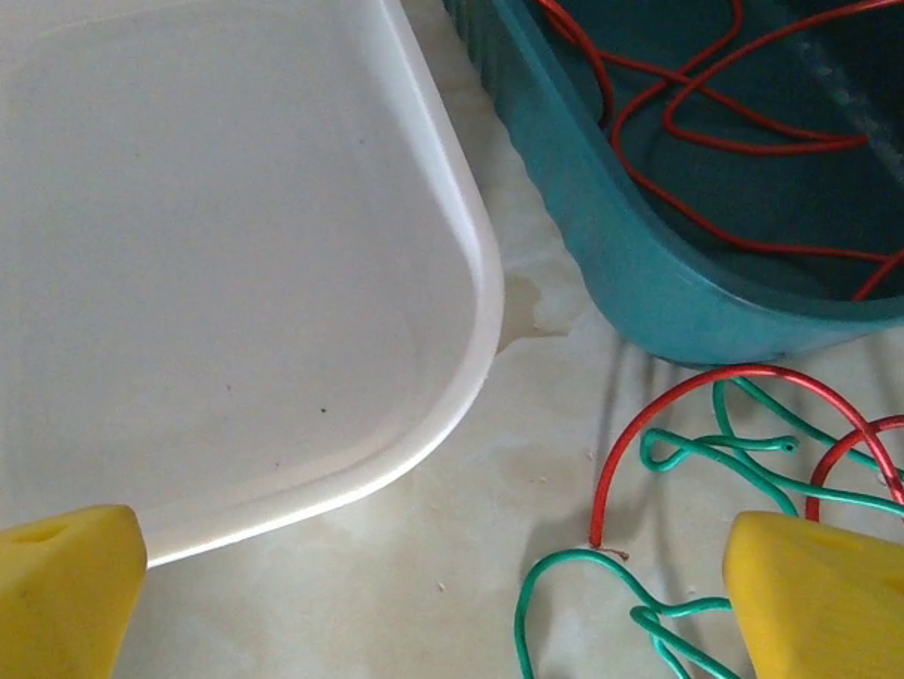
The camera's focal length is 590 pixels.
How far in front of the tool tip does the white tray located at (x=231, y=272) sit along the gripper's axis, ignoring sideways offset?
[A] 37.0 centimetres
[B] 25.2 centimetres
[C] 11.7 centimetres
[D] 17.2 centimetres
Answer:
C
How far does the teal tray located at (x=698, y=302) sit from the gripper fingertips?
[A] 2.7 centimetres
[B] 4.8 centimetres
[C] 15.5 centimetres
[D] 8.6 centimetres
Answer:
D
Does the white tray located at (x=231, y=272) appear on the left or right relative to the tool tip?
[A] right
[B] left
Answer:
B
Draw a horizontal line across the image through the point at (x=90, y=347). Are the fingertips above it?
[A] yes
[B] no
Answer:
B
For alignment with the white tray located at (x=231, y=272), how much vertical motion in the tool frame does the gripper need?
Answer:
0.1 centimetres up
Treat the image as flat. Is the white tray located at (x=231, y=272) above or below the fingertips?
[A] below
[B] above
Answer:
B
